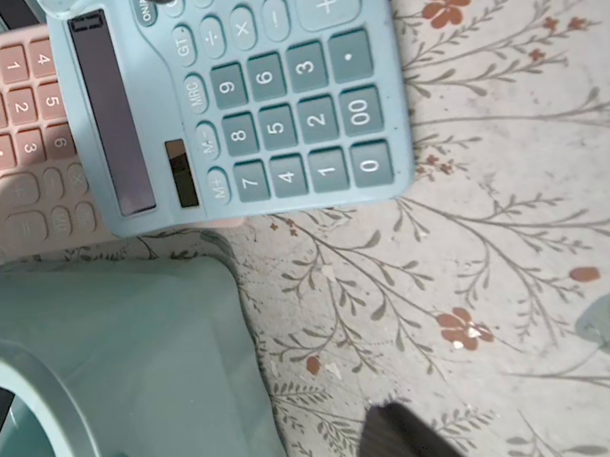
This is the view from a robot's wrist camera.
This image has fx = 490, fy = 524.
Checking the surface at (596, 252) against the surface at (329, 263), the one with less depth is the surface at (596, 252).
Ranking the surface at (586, 448) and the surface at (4, 53) by depth, the farther comes out as the surface at (586, 448).
From the viewpoint of this photo, the surface at (239, 104) is 221mm away.
